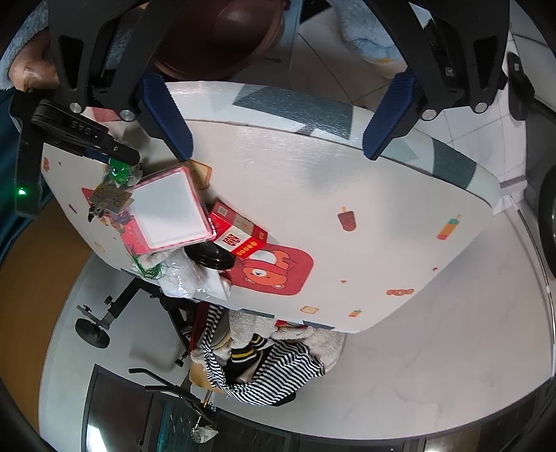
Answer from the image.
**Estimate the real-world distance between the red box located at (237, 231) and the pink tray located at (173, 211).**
88 mm.

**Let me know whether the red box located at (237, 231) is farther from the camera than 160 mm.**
Yep.

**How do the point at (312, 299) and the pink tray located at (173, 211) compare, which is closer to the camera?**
The pink tray located at (173, 211).

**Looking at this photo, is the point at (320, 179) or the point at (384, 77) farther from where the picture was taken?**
The point at (384, 77).

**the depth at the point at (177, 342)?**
1173 mm.

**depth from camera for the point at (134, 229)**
257 mm.

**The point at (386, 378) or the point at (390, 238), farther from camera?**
The point at (386, 378).

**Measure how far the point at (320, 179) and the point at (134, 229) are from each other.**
263 mm.

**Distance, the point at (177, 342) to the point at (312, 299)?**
1252 mm.

